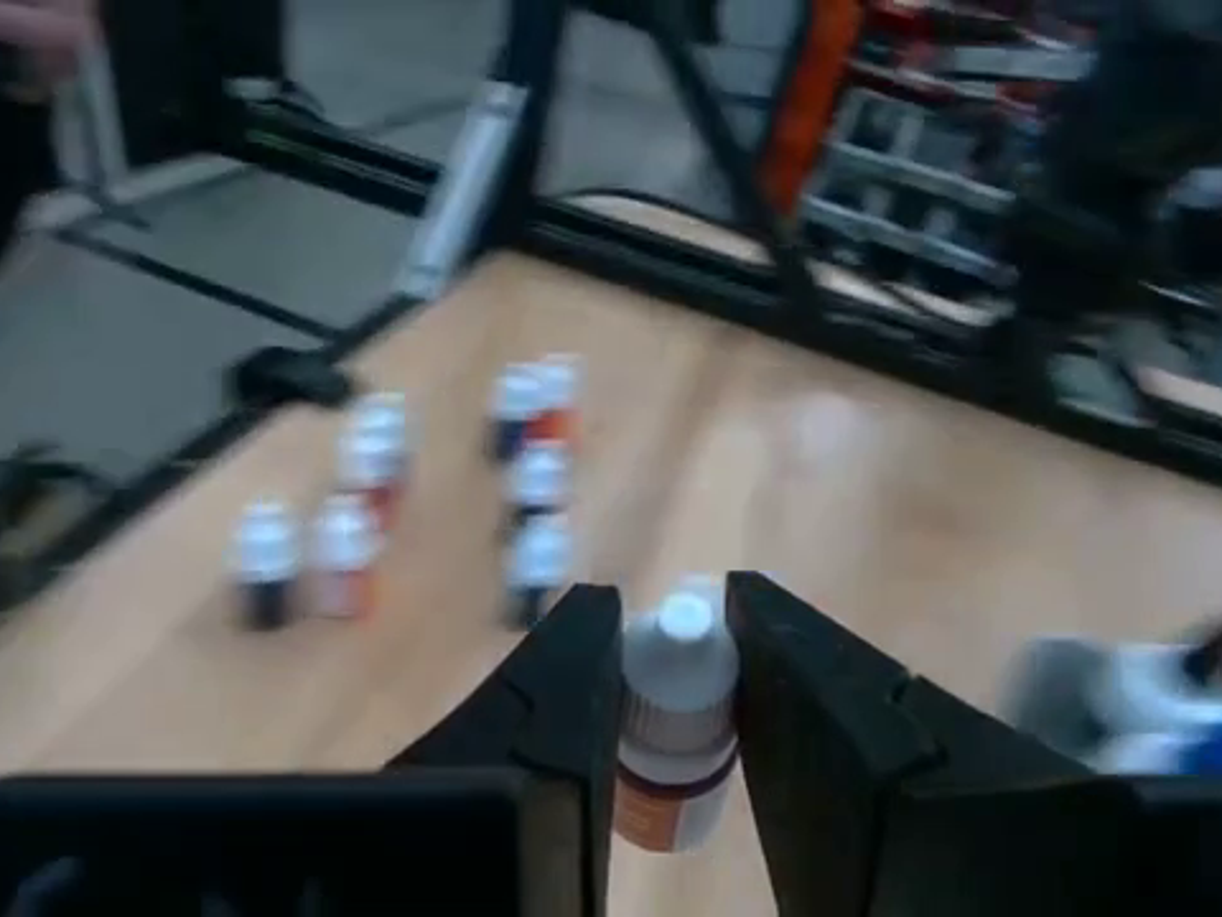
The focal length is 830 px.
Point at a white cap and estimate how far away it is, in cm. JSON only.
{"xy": [268, 536], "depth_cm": 26.5}
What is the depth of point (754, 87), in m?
2.296
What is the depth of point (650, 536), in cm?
36.4
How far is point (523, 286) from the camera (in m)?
0.540
